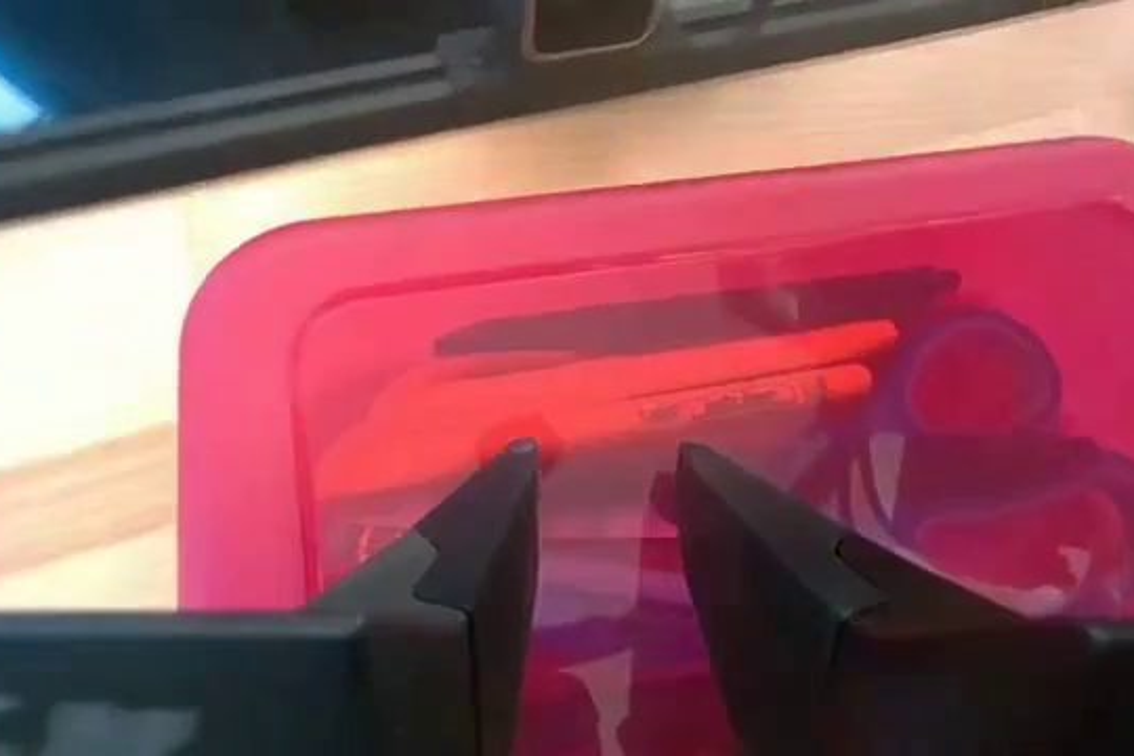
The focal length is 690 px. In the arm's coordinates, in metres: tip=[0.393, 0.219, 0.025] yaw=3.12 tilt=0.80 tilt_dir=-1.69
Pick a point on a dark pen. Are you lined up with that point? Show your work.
Dark pen: at (689, 313)
Going straight down, the gripper lands at: (590, 520)
Offset right in the image ≈ 0.021 m
Offset up in the image ≈ 0.042 m
Image right, in the arm's axes = (cos(yaw), sin(yaw)) = (cos(3.12), sin(3.12)) = (-1.000, 0.022)
Image up, in the arm's axes = (-sin(yaw), cos(yaw)) = (-0.022, -1.000)
Move = offset right × image right + offset up × image up = 0.021 × (-1.000, 0.022) + 0.042 × (-0.022, -1.000) = (-0.022, -0.042) m
Goal = tip + move = (0.393, 0.219) + (-0.022, -0.042) = (0.371, 0.177) m
Length of the move = √((-0.022)² + (-0.042)²) = 0.047 m
Lined up (within 0.02 m)? 0.047 ≥ 0.02, so no
